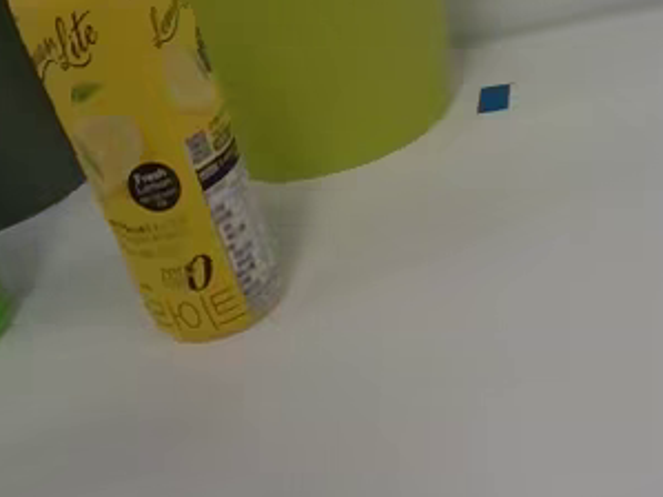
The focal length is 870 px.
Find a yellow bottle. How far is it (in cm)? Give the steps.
Location: (107, 18)
Opposite edges: (53, 105), (202, 46)
Size in pixels = sqrt((202 - 53)^2 + (105 - 46)^2) = 160 px
True size ≈ 6.1 cm
Depth = focal length * true size / size in pixels = 870 * 6.1 / 160 = 33.2 cm
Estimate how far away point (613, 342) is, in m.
0.329
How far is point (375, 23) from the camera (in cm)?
45.5
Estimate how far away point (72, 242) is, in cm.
50.5
